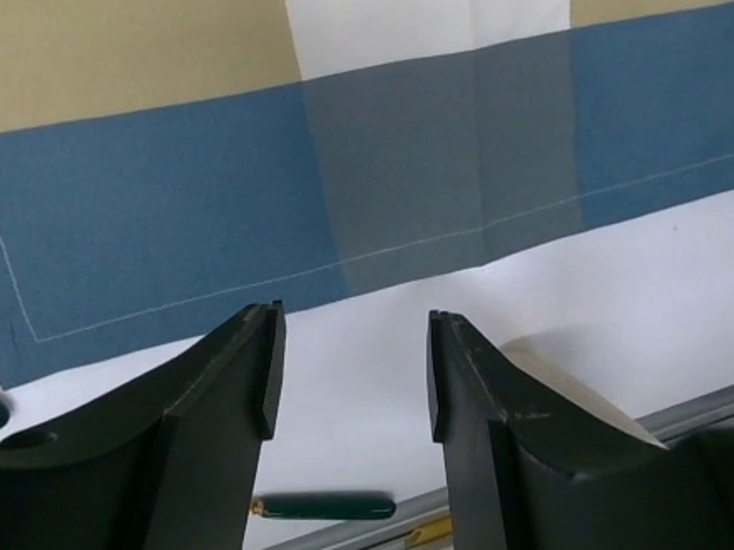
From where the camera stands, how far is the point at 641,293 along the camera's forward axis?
39.8cm

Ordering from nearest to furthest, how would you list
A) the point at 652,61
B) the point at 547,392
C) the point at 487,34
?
the point at 547,392 < the point at 487,34 < the point at 652,61

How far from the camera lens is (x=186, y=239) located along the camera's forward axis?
297 millimetres

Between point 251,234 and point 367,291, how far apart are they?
68 mm

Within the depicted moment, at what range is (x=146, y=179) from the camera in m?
0.280

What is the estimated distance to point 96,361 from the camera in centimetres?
30.9

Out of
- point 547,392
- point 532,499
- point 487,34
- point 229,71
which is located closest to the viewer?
point 532,499

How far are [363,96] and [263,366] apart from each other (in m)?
0.183

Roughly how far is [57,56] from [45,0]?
0.066 feet

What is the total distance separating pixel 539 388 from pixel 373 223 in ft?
0.751

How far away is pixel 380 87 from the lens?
295mm

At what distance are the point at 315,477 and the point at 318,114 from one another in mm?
206

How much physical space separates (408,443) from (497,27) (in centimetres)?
23.5

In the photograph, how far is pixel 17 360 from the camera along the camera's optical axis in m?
0.296

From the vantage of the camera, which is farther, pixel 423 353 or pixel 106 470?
pixel 423 353

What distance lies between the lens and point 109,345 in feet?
1.006

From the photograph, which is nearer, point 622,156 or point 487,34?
point 487,34

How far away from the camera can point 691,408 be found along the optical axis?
0.458 meters

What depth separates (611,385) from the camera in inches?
16.67

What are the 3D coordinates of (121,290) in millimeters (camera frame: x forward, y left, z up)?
(297, 110, -7)

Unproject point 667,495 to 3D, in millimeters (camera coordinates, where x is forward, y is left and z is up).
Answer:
(39, -18, -13)

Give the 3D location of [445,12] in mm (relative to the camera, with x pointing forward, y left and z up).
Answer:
(290, -35, 118)

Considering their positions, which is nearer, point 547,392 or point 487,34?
point 547,392
